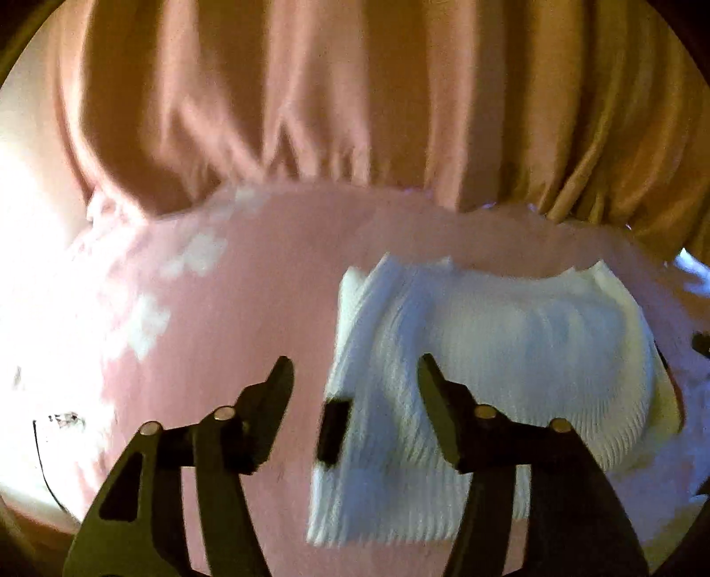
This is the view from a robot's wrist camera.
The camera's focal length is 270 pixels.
Operator: For this image, determine the depth of pixel (x=284, y=245). (in centimetres)
Robot: around 37.1cm
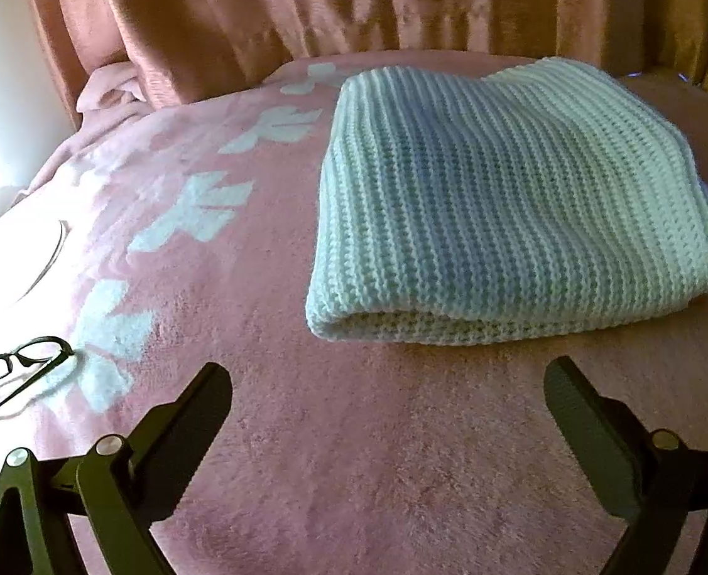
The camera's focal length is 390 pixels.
Operator: For this image, determine the depth of pixel (x=528, y=347). (in centimetres)
Robot: around 17.6cm
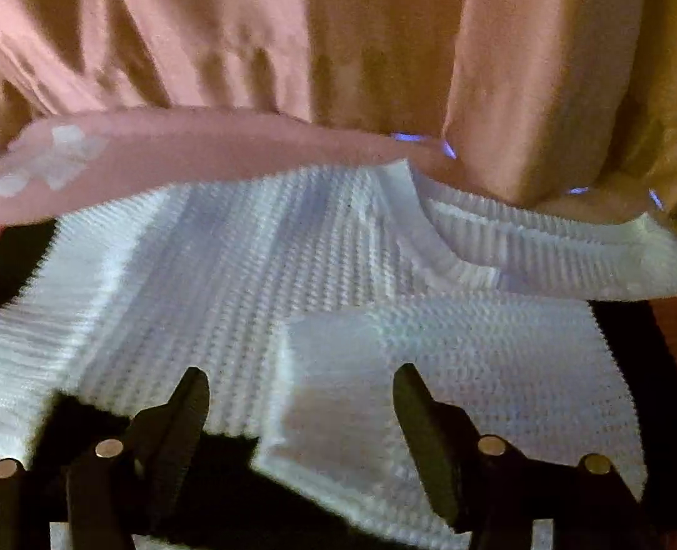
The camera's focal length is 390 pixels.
Operator: For this image, determine the depth of pixel (x=354, y=203). (in centimetres)
Robot: around 21.9cm
